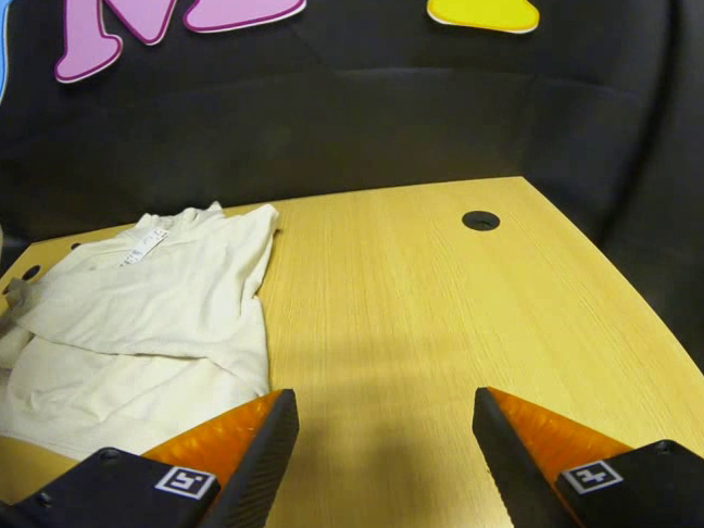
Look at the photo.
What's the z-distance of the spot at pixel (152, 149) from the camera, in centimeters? About 45.7 cm
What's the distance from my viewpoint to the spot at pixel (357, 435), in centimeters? About 24.6 cm
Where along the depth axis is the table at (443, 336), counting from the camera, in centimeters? About 31.5 cm
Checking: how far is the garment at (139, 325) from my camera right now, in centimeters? About 36.1 cm
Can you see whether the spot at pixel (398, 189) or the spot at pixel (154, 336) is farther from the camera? The spot at pixel (398, 189)
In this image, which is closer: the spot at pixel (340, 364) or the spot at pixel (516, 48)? The spot at pixel (340, 364)
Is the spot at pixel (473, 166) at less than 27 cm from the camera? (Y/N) N
